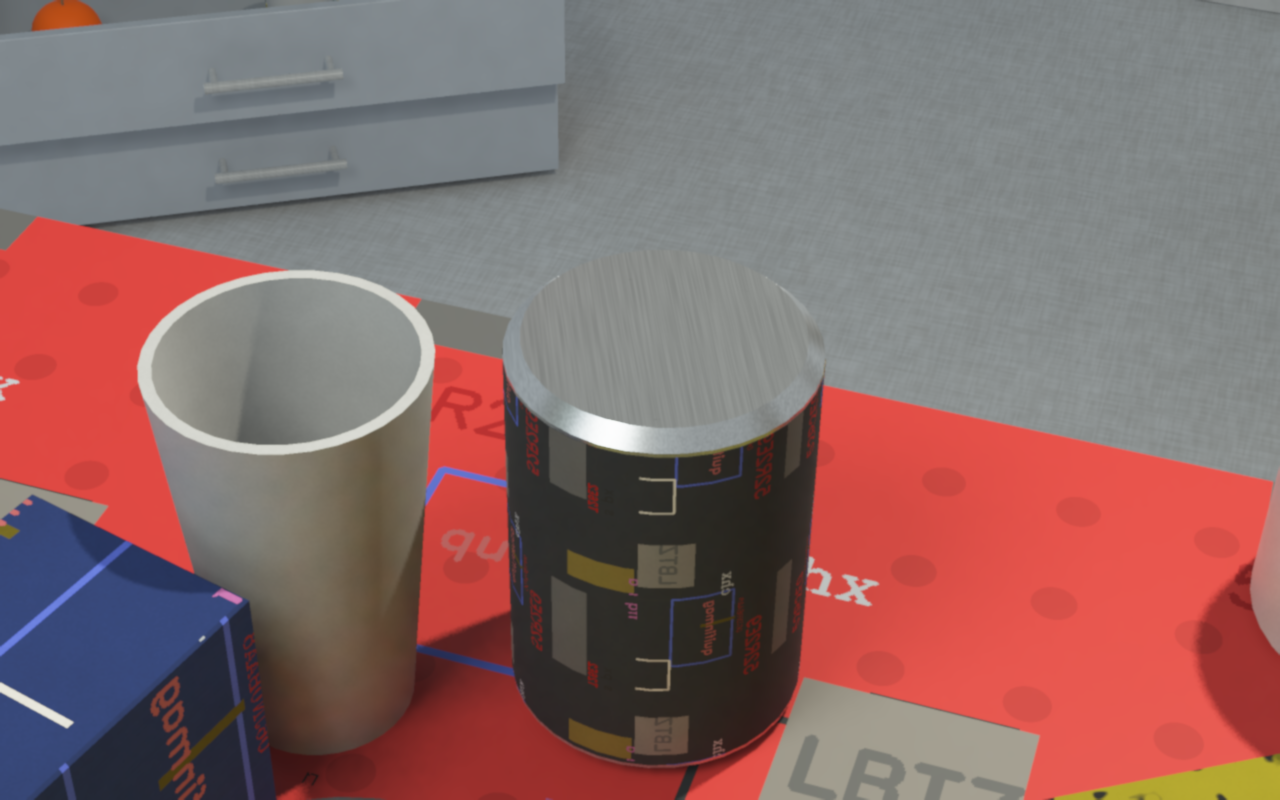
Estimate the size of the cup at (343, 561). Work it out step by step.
True span ~ 11.9 cm
Endpoints: (260, 274), (392, 726)
Apparent span = sqrt((392 - 260)**2 + (726 - 274)**2) = 471 px
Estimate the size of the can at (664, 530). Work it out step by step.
True span ~ 12.6 cm
Endpoints: (664, 250), (664, 767)
Apparent span = 767 - 250 = 517 px
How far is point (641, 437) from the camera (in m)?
0.488
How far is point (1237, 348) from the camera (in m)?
2.168
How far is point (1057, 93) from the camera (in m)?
2.520
